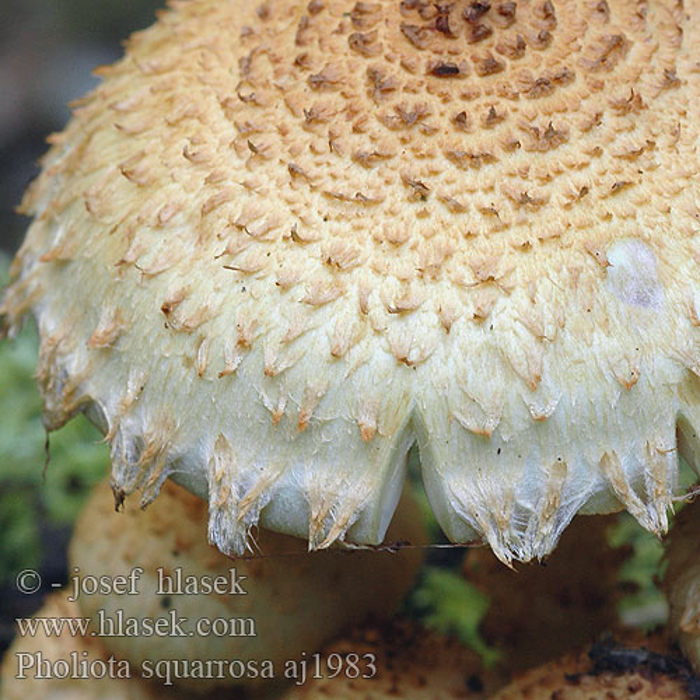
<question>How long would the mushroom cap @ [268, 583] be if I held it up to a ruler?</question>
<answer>0.04 meters</answer>
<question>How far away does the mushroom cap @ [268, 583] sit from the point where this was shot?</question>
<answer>0.18 meters</answer>
